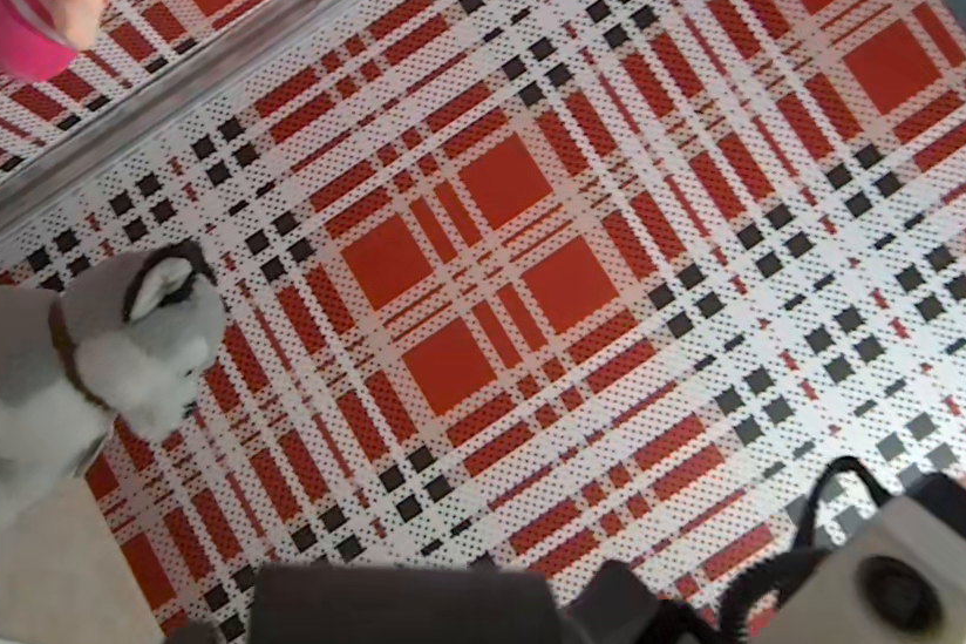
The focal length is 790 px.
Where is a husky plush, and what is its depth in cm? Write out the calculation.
Position in the image: (1, 378)
Edges: (22, 287), (64, 477)
Size in the image = sqrt((64 - 22)^2 + (477 - 287)^2) = 195 px
Actual size: about 12.7 cm
Depth = focal length * actual size / size in the image = 790 * 12.7 / 195 = 51.5 cm
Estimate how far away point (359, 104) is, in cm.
81.9
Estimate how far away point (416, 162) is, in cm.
80.8
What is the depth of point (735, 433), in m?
0.751
